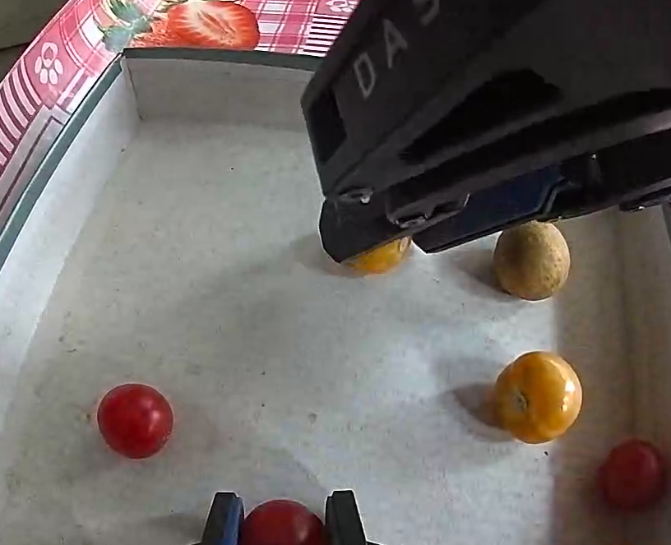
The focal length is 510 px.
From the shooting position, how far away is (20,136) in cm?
16.1

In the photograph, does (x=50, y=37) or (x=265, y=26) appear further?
(x=265, y=26)

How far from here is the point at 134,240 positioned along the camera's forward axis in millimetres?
165

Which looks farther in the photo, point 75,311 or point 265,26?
point 265,26

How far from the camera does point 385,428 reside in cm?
13.5

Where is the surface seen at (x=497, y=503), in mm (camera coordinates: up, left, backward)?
(-62, -47, -126)

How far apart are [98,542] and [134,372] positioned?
0.05m

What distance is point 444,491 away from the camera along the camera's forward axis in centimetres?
12.7

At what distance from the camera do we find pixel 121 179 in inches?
7.11

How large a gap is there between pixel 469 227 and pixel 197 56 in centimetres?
11.6

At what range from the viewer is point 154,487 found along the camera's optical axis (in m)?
0.12

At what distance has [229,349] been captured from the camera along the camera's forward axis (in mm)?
145

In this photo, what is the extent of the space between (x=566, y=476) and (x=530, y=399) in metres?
0.03

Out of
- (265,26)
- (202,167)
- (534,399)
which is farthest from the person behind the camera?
(265,26)

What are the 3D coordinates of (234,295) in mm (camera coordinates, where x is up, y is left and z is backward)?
(-7, 31, -155)

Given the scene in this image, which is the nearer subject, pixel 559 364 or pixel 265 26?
pixel 559 364

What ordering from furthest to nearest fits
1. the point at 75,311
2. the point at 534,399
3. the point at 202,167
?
the point at 202,167, the point at 75,311, the point at 534,399

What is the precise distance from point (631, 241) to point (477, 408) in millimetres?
97

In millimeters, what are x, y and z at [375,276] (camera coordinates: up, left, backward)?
(-1, -13, -162)

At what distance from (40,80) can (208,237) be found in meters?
0.10

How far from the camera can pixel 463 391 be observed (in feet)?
0.47

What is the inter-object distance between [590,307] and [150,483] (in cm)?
15.4

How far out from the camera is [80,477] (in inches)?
4.76
